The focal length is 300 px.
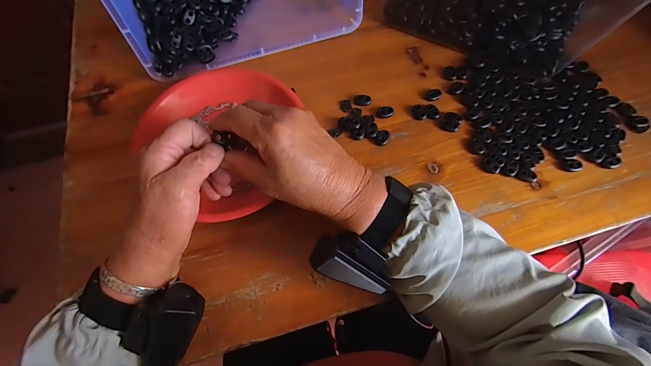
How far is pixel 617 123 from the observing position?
37.2 centimetres

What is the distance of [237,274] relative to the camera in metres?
0.309

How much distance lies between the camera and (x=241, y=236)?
0.321 meters

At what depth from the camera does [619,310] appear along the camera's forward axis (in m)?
0.481

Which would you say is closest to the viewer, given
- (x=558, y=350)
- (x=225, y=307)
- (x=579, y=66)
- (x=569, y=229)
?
(x=558, y=350)

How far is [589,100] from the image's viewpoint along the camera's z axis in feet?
1.256

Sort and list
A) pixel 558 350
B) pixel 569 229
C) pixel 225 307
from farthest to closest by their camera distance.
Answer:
pixel 569 229
pixel 225 307
pixel 558 350

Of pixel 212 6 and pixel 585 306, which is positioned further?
pixel 212 6

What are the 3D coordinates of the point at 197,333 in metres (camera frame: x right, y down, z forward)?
(-0.122, 0.145, 0.286)

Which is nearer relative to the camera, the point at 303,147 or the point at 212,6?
the point at 303,147

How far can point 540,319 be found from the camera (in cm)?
22.5

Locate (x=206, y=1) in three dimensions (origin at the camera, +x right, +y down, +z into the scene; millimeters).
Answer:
(-166, -253, 416)

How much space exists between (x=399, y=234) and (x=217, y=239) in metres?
0.191

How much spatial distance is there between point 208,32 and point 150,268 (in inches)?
13.10

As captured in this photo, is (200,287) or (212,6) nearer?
(200,287)

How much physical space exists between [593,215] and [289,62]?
0.412 metres

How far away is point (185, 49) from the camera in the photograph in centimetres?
39.6

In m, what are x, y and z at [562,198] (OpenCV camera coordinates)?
(0.269, 0.018, 0.338)

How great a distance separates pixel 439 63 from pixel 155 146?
366 millimetres

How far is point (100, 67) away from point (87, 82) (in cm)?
2.8

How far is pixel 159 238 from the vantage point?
0.222 m

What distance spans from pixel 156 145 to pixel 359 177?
163mm

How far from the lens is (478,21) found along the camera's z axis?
41.0cm
